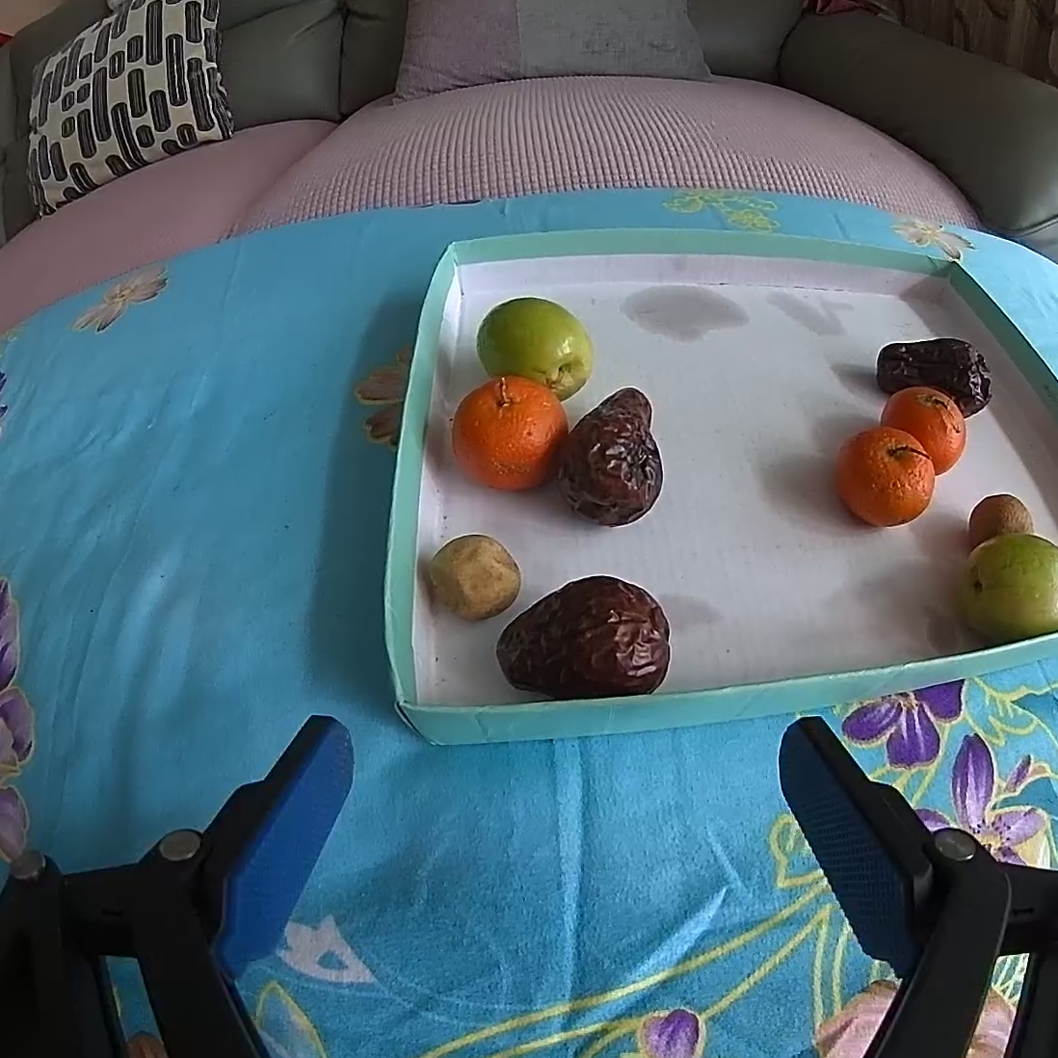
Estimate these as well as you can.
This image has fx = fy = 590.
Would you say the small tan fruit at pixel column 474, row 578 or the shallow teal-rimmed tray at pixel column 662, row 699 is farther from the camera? the small tan fruit
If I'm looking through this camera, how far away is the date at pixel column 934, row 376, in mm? ~208 mm
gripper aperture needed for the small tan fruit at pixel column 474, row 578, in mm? ~26 mm
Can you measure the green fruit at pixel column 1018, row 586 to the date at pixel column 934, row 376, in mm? ~112 mm
